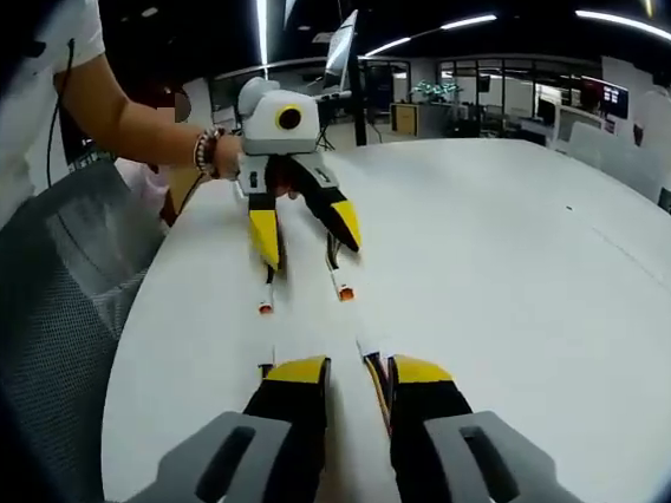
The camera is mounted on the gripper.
Q1. Of the monitor at pixel (341, 43) and the spot at (454, 119), which one is farther from the camera?
A1. The spot at (454, 119)

Q2. Is the table at pixel (533, 269) nearer the camera than the spot at (269, 144), or is it the reverse?
A2. The table at pixel (533, 269)

Q3. Which is farther away in this picture, the spot at (288, 308) or the spot at (307, 230)?
A3. The spot at (307, 230)

Q4. In terms of depth, which comes first from the camera: the spot at (496, 387) or the spot at (415, 266)?
A4. The spot at (496, 387)

Q5. Depth of the spot at (162, 338) from the viewer? A rough figure will do.
A5. 0.16 metres

Q6. How far from the spot at (454, 119) is the monitor at pixel (341, 43)? A rough figure will do.
A6. 4.55 metres

